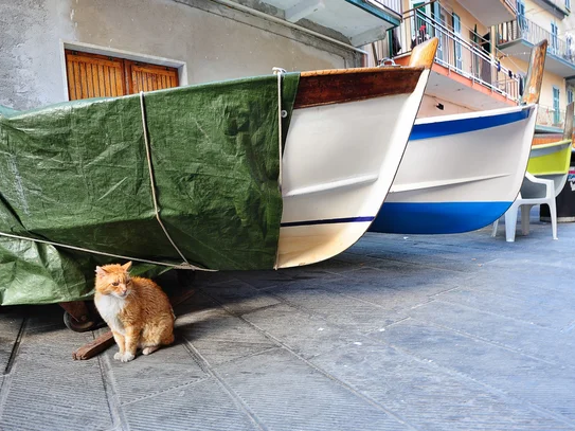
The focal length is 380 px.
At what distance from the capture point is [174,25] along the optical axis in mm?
4981

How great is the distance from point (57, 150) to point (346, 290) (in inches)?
86.0

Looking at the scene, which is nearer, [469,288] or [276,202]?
[276,202]

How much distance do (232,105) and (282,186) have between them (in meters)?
0.58

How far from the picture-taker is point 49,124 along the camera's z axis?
1995 millimetres

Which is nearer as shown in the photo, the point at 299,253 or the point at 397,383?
the point at 397,383

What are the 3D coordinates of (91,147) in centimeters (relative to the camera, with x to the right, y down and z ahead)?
(-106, -37, 202)

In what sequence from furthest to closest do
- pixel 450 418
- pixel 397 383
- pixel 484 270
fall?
pixel 484 270
pixel 397 383
pixel 450 418

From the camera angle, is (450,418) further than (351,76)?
No

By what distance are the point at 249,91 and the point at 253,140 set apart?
0.86 ft

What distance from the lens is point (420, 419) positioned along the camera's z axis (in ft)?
4.25

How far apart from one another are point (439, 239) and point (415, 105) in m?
3.24

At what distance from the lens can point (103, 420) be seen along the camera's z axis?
4.50ft

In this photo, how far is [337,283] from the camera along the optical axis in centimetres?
322

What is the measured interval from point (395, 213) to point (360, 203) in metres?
1.61

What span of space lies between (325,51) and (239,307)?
625cm

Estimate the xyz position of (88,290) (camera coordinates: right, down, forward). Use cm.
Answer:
(-119, 45, 223)

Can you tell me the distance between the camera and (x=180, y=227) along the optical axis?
2200mm

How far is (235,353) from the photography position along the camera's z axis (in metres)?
1.93

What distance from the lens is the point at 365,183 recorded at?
2.58m

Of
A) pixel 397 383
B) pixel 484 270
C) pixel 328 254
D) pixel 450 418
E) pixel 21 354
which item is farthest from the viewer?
pixel 484 270

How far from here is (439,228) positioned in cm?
404

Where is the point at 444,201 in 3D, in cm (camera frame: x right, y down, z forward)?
(163, -14, 395)
